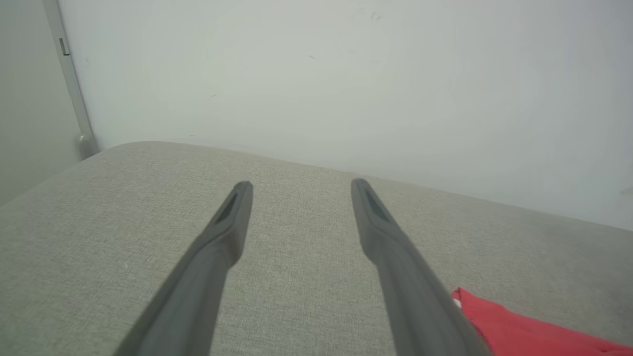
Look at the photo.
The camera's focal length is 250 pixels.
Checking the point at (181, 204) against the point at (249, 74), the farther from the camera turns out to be the point at (249, 74).
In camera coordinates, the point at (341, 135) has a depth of fifty-nine centimetres.
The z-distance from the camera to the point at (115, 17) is fifty centimetres.
